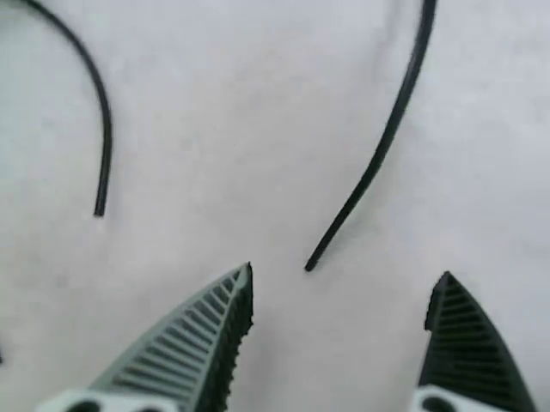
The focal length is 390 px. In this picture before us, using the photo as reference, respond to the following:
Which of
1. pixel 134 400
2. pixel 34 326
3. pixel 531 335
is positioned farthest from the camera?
pixel 34 326

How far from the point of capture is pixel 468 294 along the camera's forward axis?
10.6 centimetres

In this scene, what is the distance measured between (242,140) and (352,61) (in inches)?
2.17

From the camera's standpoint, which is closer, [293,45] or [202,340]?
[202,340]

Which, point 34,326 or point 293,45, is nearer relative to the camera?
point 293,45

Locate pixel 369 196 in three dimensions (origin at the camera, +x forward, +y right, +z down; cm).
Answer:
(15.9, 3.8, -0.5)

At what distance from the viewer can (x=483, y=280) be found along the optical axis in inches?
6.12

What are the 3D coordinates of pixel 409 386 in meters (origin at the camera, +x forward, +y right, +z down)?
(0.163, 0.055, 0.075)

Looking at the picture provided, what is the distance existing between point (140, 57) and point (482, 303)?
0.176m

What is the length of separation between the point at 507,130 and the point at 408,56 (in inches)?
1.89

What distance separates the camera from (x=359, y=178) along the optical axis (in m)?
0.160

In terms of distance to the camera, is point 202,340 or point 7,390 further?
point 7,390

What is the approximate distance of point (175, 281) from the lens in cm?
17.4

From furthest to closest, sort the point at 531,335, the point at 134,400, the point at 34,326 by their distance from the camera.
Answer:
the point at 34,326 → the point at 531,335 → the point at 134,400

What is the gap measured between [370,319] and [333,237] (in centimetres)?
3.9

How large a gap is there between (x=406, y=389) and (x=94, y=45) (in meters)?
0.201

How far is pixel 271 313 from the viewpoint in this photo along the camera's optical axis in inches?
6.64

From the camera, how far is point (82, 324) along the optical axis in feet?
0.601

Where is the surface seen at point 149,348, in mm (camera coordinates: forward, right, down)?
(89, -29, 32)

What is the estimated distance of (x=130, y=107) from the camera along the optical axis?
0.172 m

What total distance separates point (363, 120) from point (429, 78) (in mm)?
30

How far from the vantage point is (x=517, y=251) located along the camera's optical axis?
0.153 m

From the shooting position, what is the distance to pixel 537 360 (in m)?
0.155
